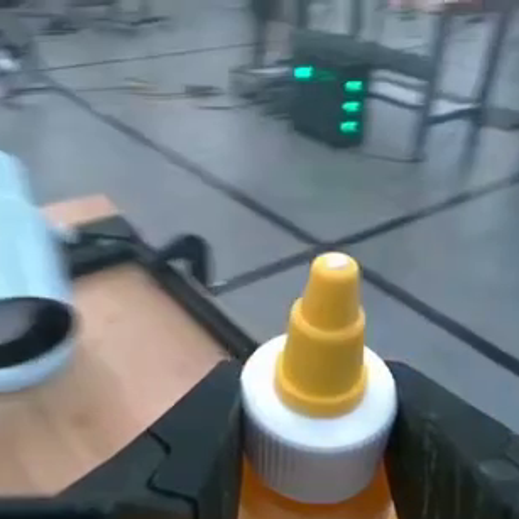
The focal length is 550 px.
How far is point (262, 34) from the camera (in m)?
4.87
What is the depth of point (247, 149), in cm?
340.4
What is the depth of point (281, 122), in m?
3.86
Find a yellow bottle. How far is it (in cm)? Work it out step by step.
Location: (316, 381)
Endpoints: (246, 428), (388, 435)
Size in pixels = sqrt((388 - 246)^2 + (435 - 428)^2) = 142 px
Physical size: about 2.3 cm
Depth = focal length * physical size / size in pixels = 550 * 2.3 / 142 = 8.9 cm
